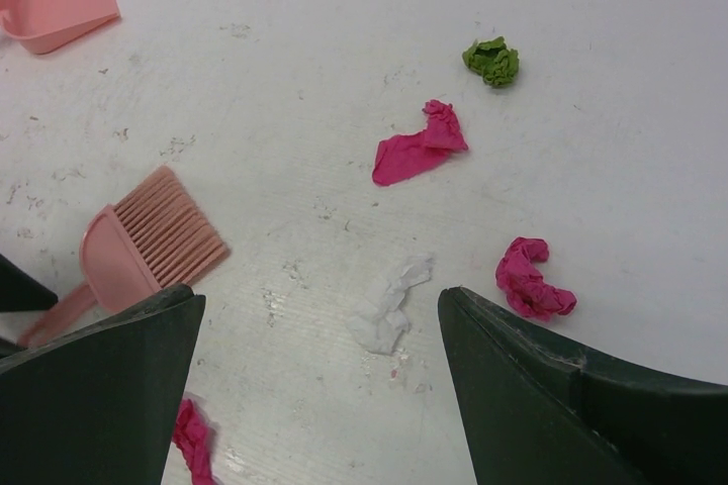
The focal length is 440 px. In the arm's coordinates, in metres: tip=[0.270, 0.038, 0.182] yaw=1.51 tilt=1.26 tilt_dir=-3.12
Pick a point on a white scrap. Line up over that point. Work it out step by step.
White scrap: at (378, 322)
Spot straight below the gripper: (377, 358)
Offset right in the picture: about 0.003 m
Offset up in the picture: about 0.023 m
Picture right, in the arm's axes = (cos(yaw), sin(yaw)) = (cos(1.51), sin(1.51)) = (0.061, 0.998)
Picture up, in the arm's axes = (-sin(yaw), cos(yaw)) = (-0.998, 0.061)
Move = offset right * picture right + offset up * picture up = 0.003 * (0.061, 0.998) + 0.023 * (-0.998, 0.061) = (-0.023, 0.004) m
Goal = tip + move = (0.270, 0.038) + (-0.023, 0.004) = (0.247, 0.042) m
Length of the move = sqrt((-0.023)^2 + 0.004^2) = 0.023 m
Already lined up (within 0.02 m)? 0.023 >= 0.02, so no
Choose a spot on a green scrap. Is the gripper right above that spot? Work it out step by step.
Green scrap: at (491, 60)
Spot straight below the gripper: (377, 358)
Offset right in the picture: about 0.106 m
Offset up in the picture: about 0.237 m
Picture right, in the arm's axes = (cos(yaw), sin(yaw)) = (cos(1.51), sin(1.51)) = (0.061, 0.998)
Picture up, in the arm's axes = (-sin(yaw), cos(yaw)) = (-0.998, 0.061)
Move = offset right * picture right + offset up * picture up = 0.106 * (0.061, 0.998) + 0.237 * (-0.998, 0.061) = (-0.230, 0.120) m
Goal = tip + move = (0.270, 0.038) + (-0.230, 0.120) = (0.040, 0.158) m
Length of the move = sqrt((-0.230)^2 + 0.120^2) = 0.259 m
Lined up (within 0.02 m)? 0.259 >= 0.02, so no
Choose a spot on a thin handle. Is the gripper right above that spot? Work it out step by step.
Thin handle: at (60, 317)
Spot straight below the gripper: (377, 358)
Offset right in the picture: about -0.276 m
Offset up in the picture: about 0.039 m
Picture right, in the arm's axes = (cos(yaw), sin(yaw)) = (cos(1.51), sin(1.51)) = (0.061, 0.998)
Picture up, in the arm's axes = (-sin(yaw), cos(yaw)) = (-0.998, 0.061)
Move = offset right * picture right + offset up * picture up = -0.276 * (0.061, 0.998) + 0.039 * (-0.998, 0.061) = (-0.056, -0.273) m
Goal = tip + move = (0.270, 0.038) + (-0.056, -0.273) = (0.214, -0.235) m
Length of the move = sqrt((-0.056)^2 + (-0.273)^2) = 0.279 m
Lined up (within 0.02 m)? 0.279 >= 0.02, so no
